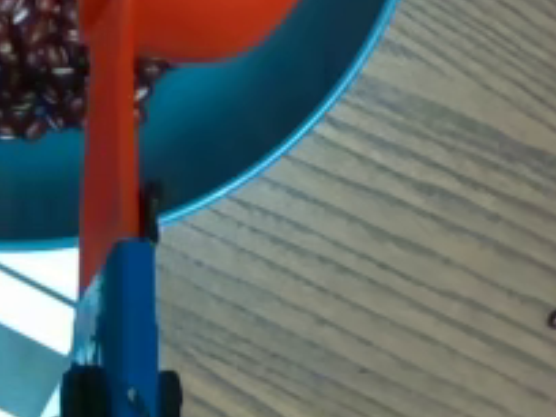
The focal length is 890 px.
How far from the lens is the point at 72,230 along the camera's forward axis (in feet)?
0.57

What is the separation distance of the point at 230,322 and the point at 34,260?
0.07 metres

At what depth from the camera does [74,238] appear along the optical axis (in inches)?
6.69

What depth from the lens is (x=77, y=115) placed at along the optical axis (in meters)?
0.22

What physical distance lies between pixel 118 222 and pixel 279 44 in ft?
0.39

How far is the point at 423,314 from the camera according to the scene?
0.30 metres

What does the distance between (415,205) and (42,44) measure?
13.9 cm

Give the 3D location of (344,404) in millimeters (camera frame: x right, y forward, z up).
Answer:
(20, 297, -63)

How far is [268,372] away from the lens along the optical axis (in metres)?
0.29

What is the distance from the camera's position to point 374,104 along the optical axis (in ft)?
0.96

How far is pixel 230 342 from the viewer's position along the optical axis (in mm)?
286

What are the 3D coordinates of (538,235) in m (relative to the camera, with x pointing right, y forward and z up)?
(0.085, 0.311, -0.009)

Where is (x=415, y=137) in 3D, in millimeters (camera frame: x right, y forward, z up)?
(43, 297, 23)

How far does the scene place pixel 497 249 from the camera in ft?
1.01

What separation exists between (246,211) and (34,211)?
0.356 ft

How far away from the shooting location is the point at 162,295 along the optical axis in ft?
0.92

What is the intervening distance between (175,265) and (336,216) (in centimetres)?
5.4
